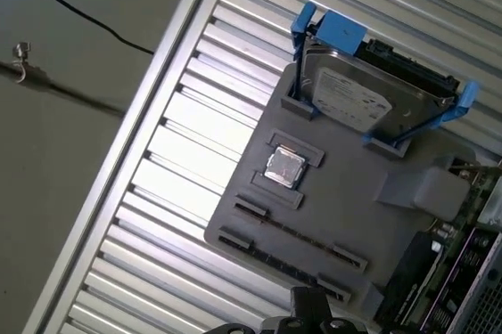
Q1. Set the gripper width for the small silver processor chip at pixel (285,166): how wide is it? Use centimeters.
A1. 3.4 cm

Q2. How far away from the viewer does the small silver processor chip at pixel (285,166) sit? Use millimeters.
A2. 349 mm

